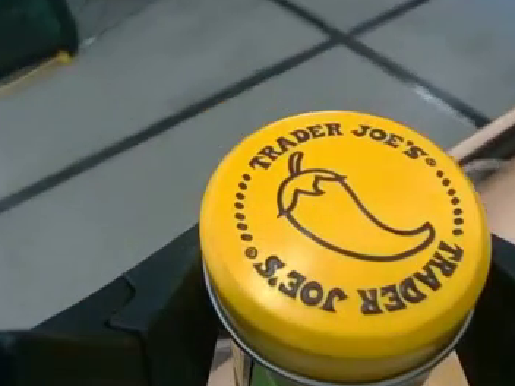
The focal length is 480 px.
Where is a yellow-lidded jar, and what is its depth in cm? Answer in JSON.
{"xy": [343, 239], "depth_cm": 7.3}
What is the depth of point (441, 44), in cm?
212.9
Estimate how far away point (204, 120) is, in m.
1.965
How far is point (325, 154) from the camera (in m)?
0.085
